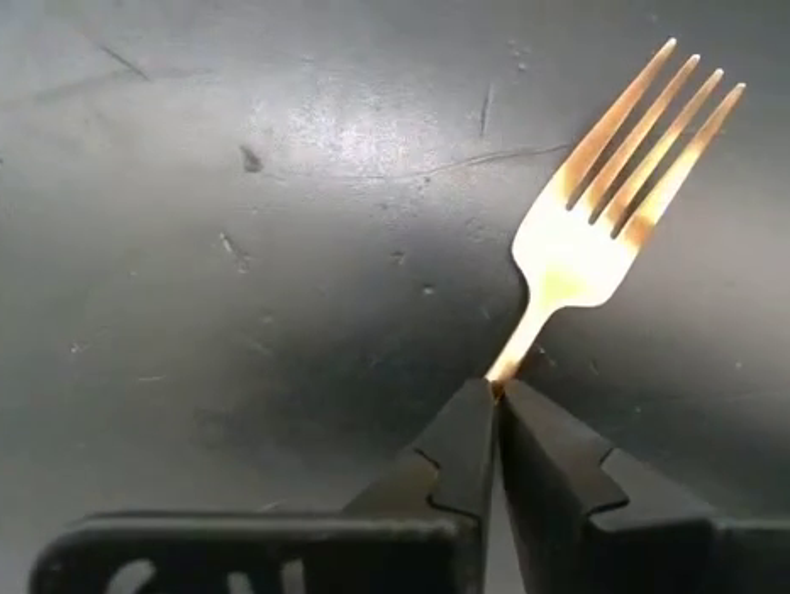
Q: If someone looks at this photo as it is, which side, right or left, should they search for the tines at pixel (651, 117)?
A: right
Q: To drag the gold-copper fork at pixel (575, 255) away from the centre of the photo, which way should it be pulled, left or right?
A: right
